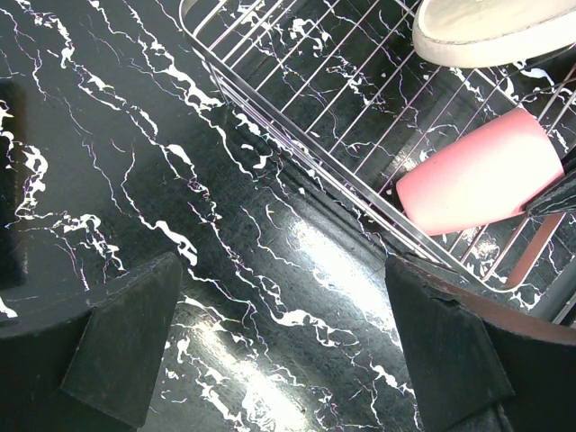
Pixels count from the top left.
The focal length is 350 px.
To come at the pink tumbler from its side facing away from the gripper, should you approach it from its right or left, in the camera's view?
right
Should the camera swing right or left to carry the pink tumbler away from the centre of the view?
left
